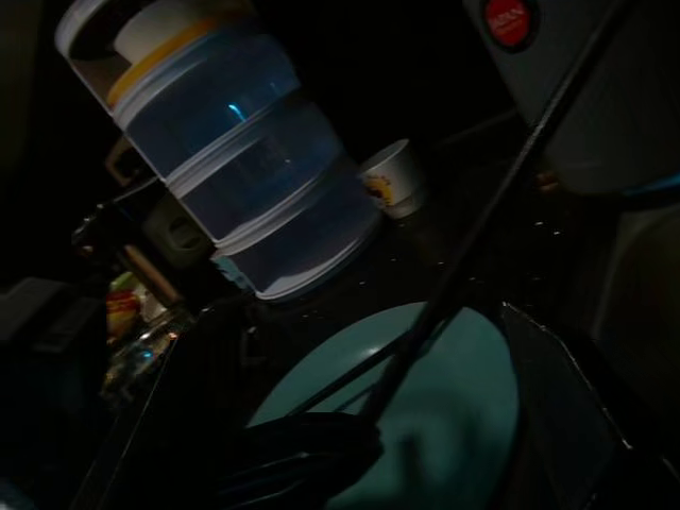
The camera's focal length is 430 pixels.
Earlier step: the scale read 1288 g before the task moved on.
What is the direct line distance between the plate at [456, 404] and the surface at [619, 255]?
Approx. 7.6 inches

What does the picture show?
A dark, tilted view of a surface holding a teal plate, stacked clear containers and a small white cup, with dark gripper parts in front.

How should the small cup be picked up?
Grip its sides gently and keep it upright.

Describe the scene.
A dimly lit, tilted view shows a dark speckled surface with a stack of clear round containers and a small white cup with a printed design. A pale teal plate lies in the foreground, partly blocked by dark gripper parts. A grey object with a round red sticker is at the upper right.

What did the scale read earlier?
1288 g

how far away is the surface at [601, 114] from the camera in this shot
Approx. 12.1 inches

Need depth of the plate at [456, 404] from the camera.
Approx. 9.5 inches

